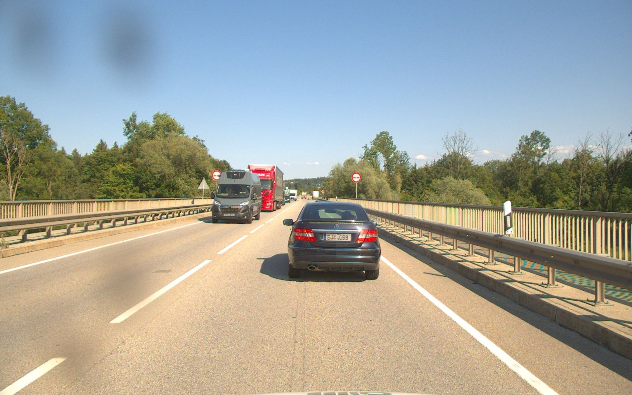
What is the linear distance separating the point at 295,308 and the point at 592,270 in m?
3.77

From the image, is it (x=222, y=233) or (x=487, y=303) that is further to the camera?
(x=222, y=233)

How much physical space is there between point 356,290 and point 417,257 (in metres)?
5.16

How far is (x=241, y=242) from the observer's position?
1683 centimetres

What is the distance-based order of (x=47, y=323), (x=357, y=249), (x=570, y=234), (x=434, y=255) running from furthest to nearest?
1. (x=434, y=255)
2. (x=570, y=234)
3. (x=357, y=249)
4. (x=47, y=323)

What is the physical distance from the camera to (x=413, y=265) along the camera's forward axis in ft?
39.0

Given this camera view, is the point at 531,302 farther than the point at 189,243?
No

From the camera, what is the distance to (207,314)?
6761mm

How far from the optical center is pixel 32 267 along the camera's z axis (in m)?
10.8

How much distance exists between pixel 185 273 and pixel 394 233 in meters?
10.5

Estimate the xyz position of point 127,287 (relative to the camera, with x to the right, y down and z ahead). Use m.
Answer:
(-3.13, 1.44, 8.59)

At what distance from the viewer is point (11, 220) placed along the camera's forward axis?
15.5 m

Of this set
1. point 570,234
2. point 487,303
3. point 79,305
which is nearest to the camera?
point 79,305

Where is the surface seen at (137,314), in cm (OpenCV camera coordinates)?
(-230, 144, 667)

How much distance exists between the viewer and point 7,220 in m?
12.6

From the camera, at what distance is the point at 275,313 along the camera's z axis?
6.89m

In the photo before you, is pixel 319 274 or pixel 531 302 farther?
pixel 319 274

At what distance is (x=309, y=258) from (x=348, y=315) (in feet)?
6.62

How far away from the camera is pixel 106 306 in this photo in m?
7.23

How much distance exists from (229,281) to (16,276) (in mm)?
3864

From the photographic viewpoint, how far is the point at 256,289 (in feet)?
28.5

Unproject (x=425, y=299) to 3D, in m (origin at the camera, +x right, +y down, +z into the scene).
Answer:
(1.56, 1.50, 7.99)

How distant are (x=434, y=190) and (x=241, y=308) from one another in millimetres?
69482
